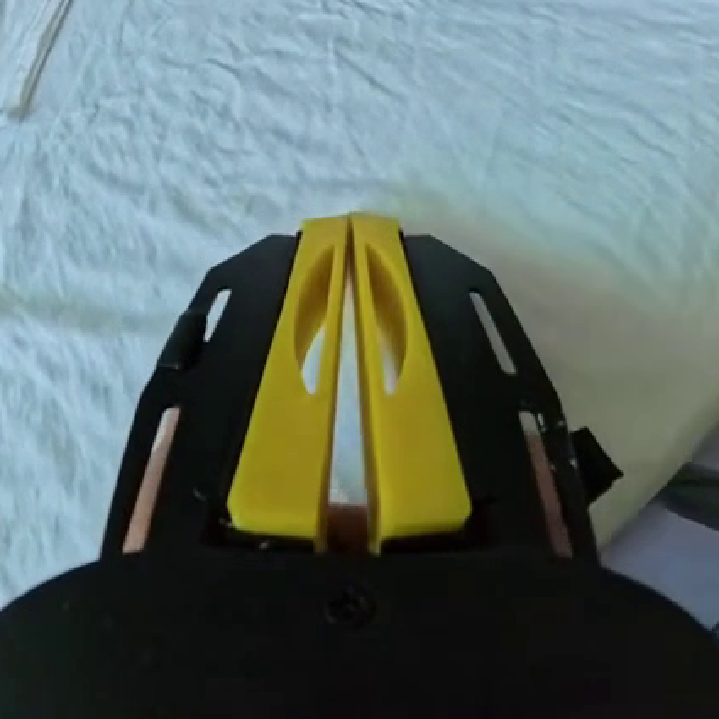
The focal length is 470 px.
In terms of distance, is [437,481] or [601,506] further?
[601,506]

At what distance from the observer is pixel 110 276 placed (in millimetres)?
227

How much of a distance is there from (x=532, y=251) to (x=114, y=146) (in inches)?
9.82

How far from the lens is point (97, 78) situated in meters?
0.27

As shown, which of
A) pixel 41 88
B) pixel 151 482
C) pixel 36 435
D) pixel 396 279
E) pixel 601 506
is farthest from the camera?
pixel 41 88

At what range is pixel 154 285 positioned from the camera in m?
0.22

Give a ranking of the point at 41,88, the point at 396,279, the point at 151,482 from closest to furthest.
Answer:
the point at 151,482, the point at 396,279, the point at 41,88

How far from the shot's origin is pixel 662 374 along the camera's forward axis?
0.547ft

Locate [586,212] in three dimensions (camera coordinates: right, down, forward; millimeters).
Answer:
(95, -57, 179)

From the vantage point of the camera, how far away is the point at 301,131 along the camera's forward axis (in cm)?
23.0

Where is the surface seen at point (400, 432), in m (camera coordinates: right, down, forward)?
(0.006, 0.012, 0.077)

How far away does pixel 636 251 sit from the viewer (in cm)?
17.2

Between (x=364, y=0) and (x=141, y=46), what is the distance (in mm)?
167

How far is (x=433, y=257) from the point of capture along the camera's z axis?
0.10 m

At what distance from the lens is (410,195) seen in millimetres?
202

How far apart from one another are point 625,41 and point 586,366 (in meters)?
0.18

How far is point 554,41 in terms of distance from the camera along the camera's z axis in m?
0.21

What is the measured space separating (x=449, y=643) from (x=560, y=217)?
0.567ft

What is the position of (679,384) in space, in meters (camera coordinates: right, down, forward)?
(0.125, 0.017, 0.166)

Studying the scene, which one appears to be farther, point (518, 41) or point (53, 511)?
point (518, 41)

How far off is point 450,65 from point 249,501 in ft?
0.80

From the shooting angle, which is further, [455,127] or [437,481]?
[455,127]

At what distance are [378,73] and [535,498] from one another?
0.24 m
